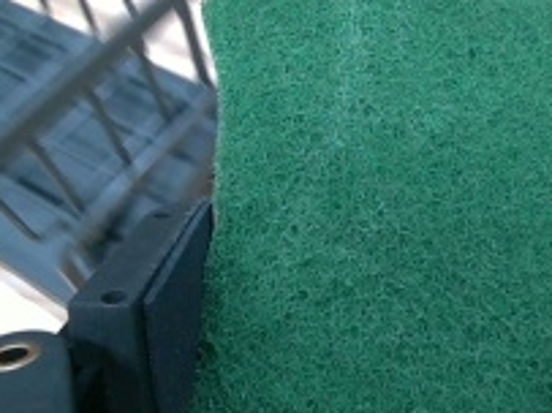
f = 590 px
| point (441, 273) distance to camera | 8 centimeters |
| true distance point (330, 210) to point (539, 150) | 3 centimeters |
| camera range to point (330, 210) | 8 centimeters |
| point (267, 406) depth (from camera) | 8 centimeters |
